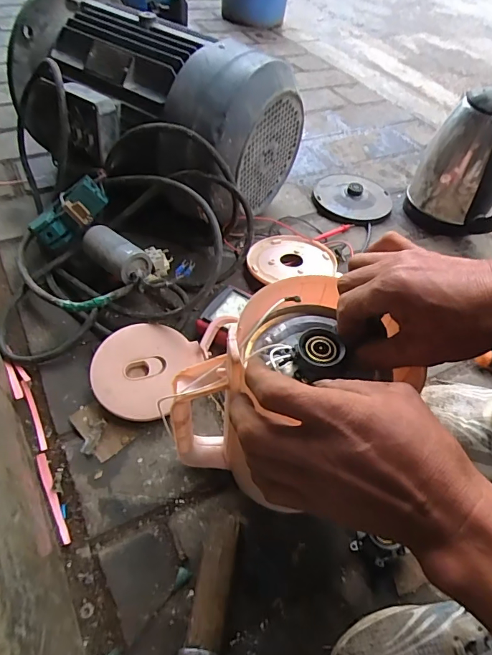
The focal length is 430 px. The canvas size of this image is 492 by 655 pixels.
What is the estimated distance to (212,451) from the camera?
0.466 meters

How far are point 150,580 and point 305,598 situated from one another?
14.8 centimetres

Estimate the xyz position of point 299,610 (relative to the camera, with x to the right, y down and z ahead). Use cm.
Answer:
(5.0, 26.4, 40.0)

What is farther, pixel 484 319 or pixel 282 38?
pixel 282 38

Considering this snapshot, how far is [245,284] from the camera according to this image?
0.676 metres

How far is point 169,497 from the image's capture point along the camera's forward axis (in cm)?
45.9

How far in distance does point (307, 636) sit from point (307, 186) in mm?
756

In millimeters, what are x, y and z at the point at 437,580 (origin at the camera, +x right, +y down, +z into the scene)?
(104, 138, 233)

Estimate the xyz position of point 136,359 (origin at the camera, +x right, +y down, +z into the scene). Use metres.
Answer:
(-0.135, 0.040, 0.531)

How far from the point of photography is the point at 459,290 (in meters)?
0.274

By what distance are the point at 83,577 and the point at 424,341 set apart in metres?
0.378

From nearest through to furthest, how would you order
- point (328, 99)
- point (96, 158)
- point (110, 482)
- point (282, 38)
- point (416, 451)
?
point (416, 451) → point (110, 482) → point (96, 158) → point (328, 99) → point (282, 38)

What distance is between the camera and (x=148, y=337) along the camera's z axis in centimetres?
54.7

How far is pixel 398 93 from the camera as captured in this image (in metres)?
1.268

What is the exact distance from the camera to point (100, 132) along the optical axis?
2.093ft

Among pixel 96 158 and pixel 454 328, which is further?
pixel 96 158

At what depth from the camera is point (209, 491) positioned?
464mm

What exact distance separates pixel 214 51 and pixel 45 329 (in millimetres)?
459

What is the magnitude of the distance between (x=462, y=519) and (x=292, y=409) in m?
0.106

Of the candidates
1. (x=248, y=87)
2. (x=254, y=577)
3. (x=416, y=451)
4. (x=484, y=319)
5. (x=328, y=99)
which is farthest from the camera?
(x=328, y=99)

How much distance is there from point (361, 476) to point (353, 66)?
1.531 m

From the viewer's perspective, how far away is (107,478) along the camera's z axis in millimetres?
466
